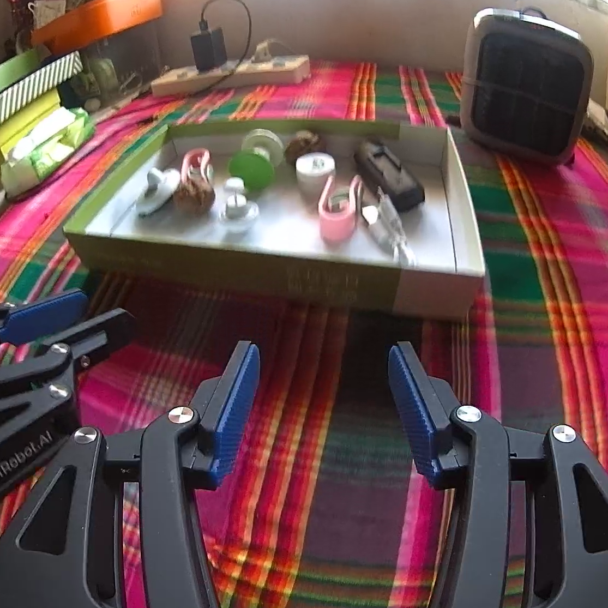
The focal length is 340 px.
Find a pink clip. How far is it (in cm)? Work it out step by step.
Location: (337, 208)
Edge pixels: (318, 205), (357, 210)
Apparent size = sqrt((357 - 318)^2 + (210 - 205)^2) = 39 px
Physical size: about 2.4 cm
Distance from the camera = focal length * physical size / apparent size = 340 * 2.4 / 39 = 20.9 cm
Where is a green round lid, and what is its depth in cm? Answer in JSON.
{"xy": [248, 166], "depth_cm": 22.1}
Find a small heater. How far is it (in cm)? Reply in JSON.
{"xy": [528, 70], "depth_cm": 20.1}
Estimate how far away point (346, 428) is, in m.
0.126
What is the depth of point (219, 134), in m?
0.262
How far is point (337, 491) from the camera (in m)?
0.108
